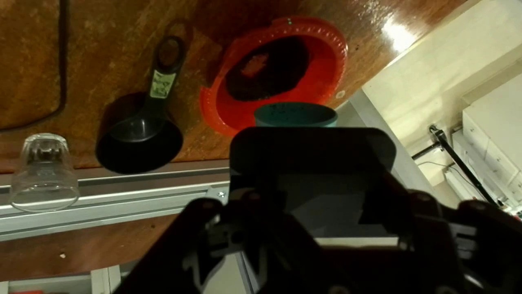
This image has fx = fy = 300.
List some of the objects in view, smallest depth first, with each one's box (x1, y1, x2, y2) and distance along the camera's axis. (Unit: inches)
- clear plastic cup: [10, 133, 80, 212], 10.4 in
- red plastic bowl: [200, 17, 347, 136], 10.6 in
- black measuring scoop: [96, 36, 186, 174], 12.8 in
- white drawer cabinet: [485, 142, 518, 185], 102.7 in
- white drawer cabinet: [462, 109, 489, 158], 106.5 in
- white drawer cabinet: [452, 131, 520, 207], 123.3 in

